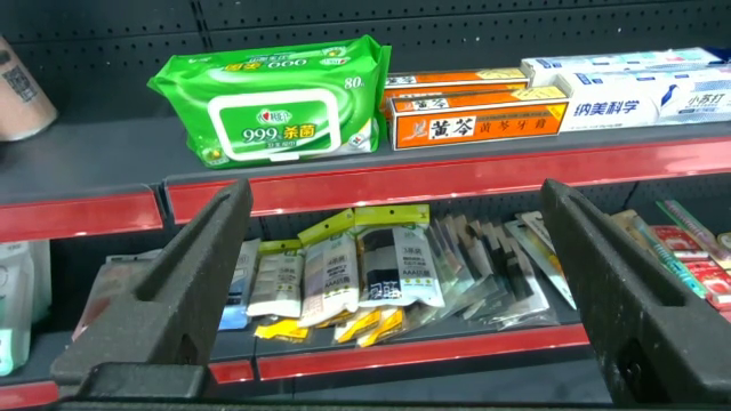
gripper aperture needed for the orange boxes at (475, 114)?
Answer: 0.054 m wide.
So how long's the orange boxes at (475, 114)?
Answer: About 0.201 m.
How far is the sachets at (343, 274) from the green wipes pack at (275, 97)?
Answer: Roughly 0.503 m.
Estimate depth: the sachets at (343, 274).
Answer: The depth is 0.787 m.
